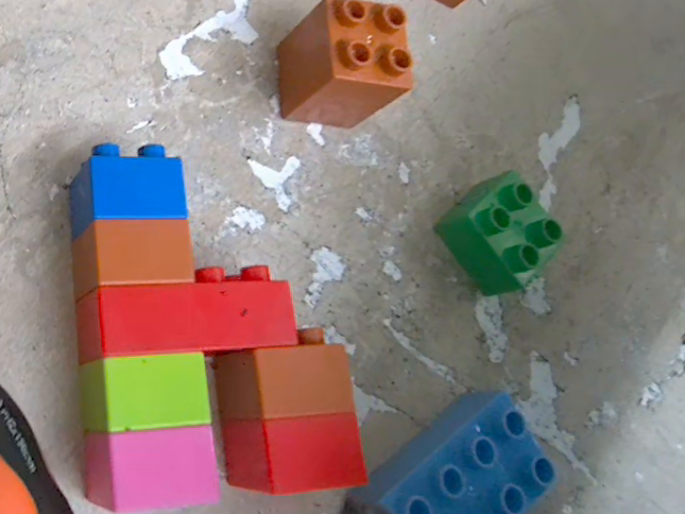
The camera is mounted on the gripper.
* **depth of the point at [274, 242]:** 27.7 centimetres
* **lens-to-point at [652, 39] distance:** 41.4 centimetres
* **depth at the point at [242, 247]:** 26.9 centimetres
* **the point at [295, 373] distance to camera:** 23.4 centimetres
